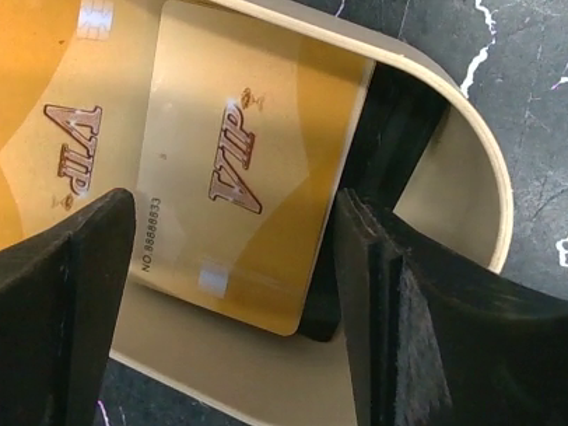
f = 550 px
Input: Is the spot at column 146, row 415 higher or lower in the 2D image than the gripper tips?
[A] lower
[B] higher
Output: [A]
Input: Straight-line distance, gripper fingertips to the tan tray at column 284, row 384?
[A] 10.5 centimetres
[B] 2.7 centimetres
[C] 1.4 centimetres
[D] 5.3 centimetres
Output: [D]
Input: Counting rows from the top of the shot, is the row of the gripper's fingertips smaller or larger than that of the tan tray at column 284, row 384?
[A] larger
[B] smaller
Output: [B]
